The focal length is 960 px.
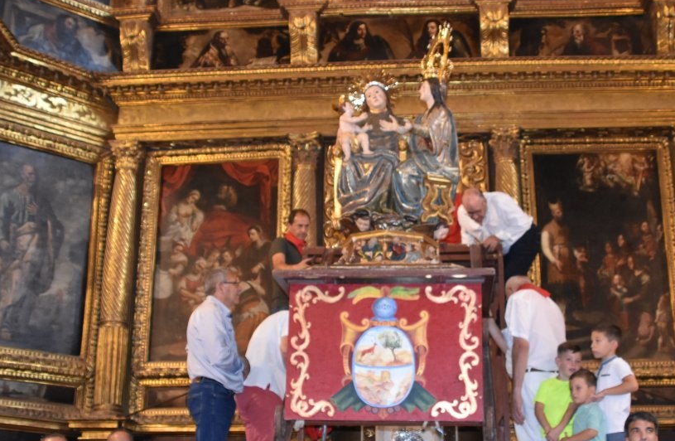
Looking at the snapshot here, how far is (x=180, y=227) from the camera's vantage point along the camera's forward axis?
40.9 feet

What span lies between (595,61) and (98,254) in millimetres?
6768

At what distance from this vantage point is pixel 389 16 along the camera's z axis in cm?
1316

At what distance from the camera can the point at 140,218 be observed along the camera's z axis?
12.6 meters

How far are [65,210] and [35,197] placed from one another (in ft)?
1.29

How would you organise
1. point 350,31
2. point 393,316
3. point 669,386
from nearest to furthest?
point 393,316
point 669,386
point 350,31

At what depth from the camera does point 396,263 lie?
5249 millimetres

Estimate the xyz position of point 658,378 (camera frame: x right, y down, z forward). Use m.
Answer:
(3.76, 1.85, 11.03)

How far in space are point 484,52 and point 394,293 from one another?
8102mm

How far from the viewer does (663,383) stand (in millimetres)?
11044

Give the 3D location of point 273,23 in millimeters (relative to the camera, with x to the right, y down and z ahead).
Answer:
(-862, -2682, 13283)

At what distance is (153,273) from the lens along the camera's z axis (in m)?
12.3

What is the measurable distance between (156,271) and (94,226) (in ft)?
3.30

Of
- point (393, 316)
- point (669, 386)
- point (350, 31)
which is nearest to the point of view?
point (393, 316)

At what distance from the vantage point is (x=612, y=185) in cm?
1202

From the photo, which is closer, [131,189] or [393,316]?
[393,316]

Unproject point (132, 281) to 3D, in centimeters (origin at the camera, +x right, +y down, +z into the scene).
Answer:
(-255, 76, 1224)

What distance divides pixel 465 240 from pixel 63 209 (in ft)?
22.9

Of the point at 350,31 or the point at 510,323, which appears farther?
the point at 350,31

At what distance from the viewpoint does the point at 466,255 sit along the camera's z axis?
21.1ft

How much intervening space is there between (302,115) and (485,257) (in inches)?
255

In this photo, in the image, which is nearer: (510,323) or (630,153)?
(510,323)

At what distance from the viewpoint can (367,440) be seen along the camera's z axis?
35.4 feet
